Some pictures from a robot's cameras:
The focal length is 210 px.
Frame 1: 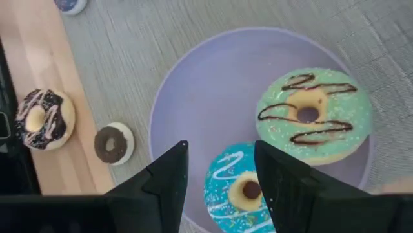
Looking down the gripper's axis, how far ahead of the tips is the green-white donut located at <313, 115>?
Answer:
0.068 m
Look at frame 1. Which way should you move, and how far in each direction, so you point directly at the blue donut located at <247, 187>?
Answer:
Right: 0.026 m / down: 0.065 m
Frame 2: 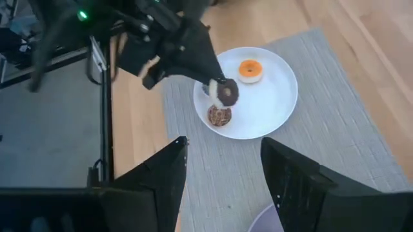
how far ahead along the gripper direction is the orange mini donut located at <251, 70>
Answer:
0.326 m
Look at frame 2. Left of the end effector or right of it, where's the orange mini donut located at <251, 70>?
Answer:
Right
